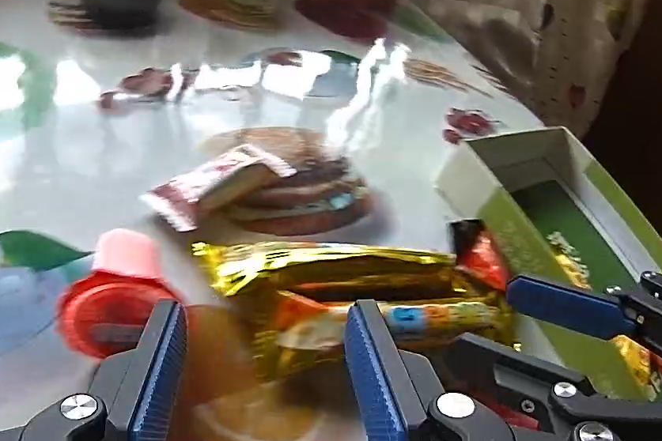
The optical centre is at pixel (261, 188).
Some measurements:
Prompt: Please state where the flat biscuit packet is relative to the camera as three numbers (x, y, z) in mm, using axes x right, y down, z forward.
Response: (-18, -4, 229)

